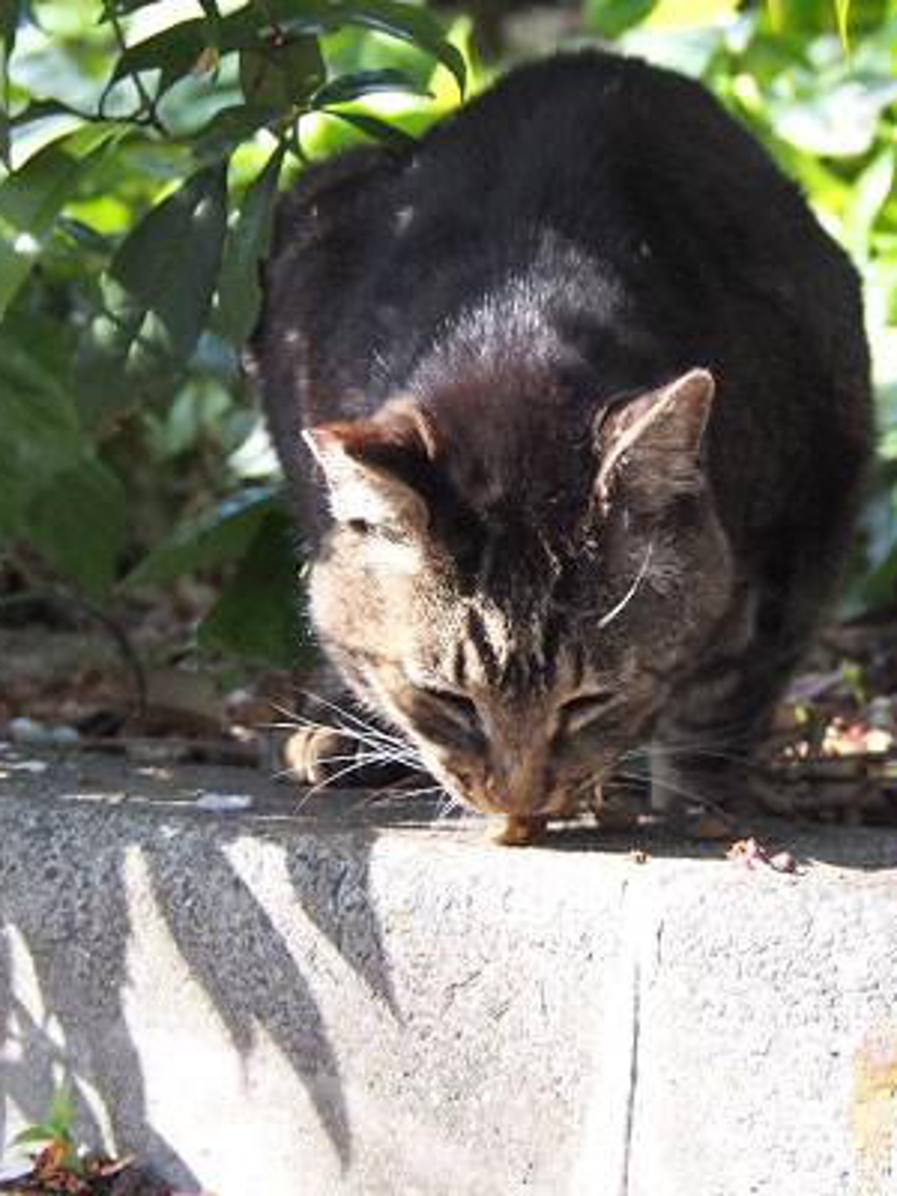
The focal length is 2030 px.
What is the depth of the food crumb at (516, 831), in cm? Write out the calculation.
Edges: (491, 830), (546, 830)
Real size ≈ 6.3 cm
Size in the image = 546 − 491 = 55 px
Distance from the camera = focal length × real size ÷ size in the image = 2030 × 6.3 ÷ 55 = 232.5 cm
